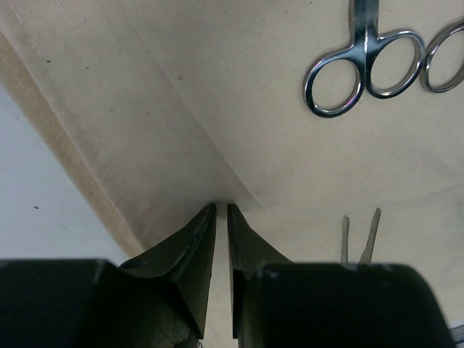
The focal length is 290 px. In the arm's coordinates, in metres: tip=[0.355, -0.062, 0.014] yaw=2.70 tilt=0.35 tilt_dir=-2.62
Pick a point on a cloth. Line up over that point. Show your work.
Cloth: at (172, 98)
Where the gripper would land: (220, 210)
Gap right in the image ≈ -0.018 m
Gap up in the image ≈ 0.062 m
Image right, in the arm's axes = (cos(yaw), sin(yaw)) = (cos(2.70), sin(2.70)) = (-0.904, 0.427)
Image up, in the arm's axes = (-sin(yaw), cos(yaw)) = (-0.427, -0.904)
Move = gap right · image right + gap up · image up = -0.018 · (-0.904, 0.427) + 0.062 · (-0.427, -0.904) = (-0.010, -0.064) m
Goal = tip + move = (0.355, -0.062) + (-0.010, -0.064) = (0.345, -0.126) m
Distance to move = √((-0.010)² + (-0.064)²) = 0.065 m
Lined up already (within 0.02 m)? 0.065 ≥ 0.02, so no
